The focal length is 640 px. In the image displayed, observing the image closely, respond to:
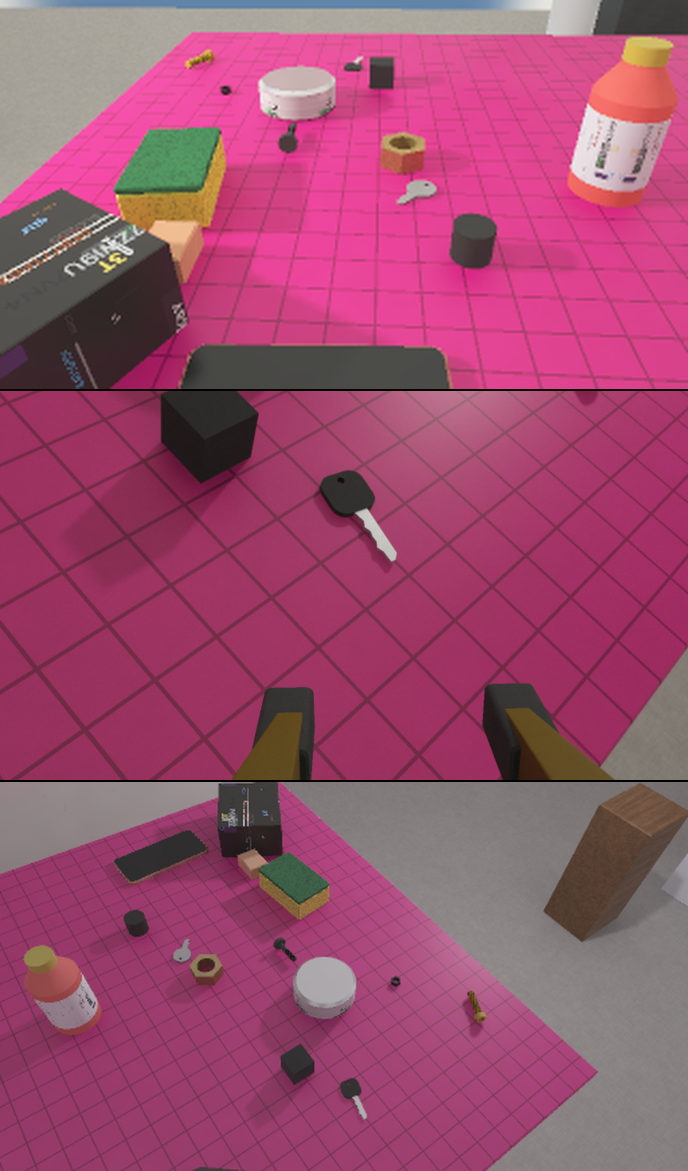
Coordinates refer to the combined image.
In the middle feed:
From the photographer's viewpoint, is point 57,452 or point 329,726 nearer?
point 329,726

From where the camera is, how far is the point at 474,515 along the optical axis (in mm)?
326

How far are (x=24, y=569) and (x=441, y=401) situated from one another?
0.234 meters

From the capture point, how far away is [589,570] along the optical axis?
32.6 centimetres

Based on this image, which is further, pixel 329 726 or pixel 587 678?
pixel 587 678

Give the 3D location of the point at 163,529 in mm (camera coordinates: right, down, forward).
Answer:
(-78, -25, 278)

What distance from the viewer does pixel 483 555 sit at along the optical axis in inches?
12.38

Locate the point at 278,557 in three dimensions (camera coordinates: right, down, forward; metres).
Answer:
(-0.029, -0.012, 0.285)

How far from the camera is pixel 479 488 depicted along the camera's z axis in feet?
1.105

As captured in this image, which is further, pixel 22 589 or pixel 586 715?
pixel 586 715

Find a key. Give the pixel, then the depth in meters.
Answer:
(356, 505), 0.306 meters

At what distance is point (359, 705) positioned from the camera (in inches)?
10.21

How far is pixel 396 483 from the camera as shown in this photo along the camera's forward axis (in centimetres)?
32.4

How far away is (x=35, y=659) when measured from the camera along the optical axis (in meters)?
0.237

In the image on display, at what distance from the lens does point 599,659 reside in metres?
0.300

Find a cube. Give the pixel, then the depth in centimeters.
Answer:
[208, 426], 27.4 centimeters

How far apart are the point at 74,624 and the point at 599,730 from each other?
0.735 feet

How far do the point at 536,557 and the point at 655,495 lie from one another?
0.103m

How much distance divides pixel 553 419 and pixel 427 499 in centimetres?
11.4
